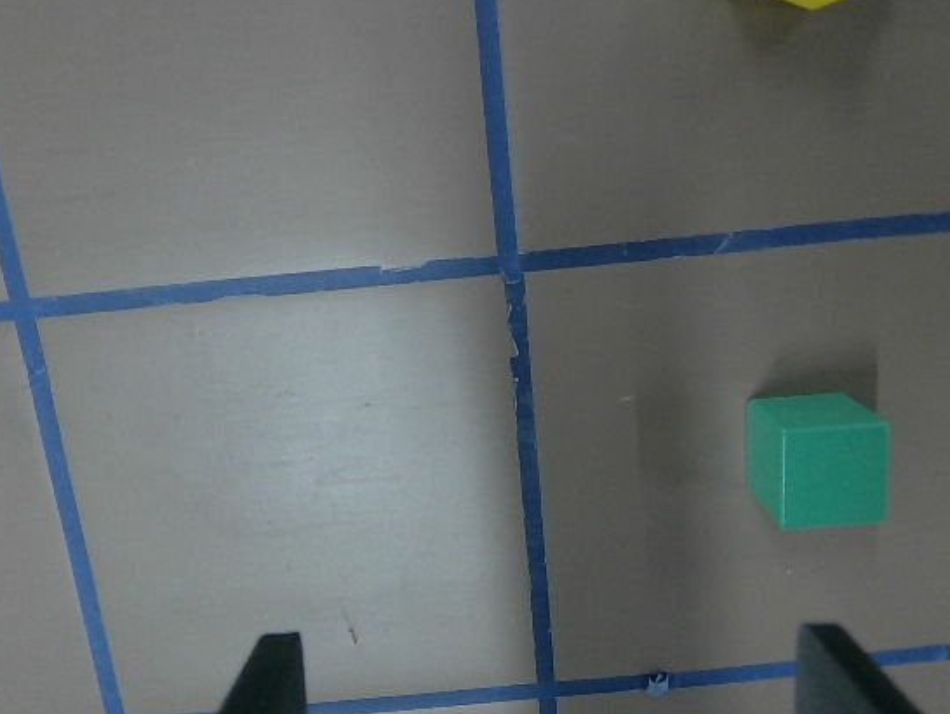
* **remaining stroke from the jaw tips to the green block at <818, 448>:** 20.3 cm
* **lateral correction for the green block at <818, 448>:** right
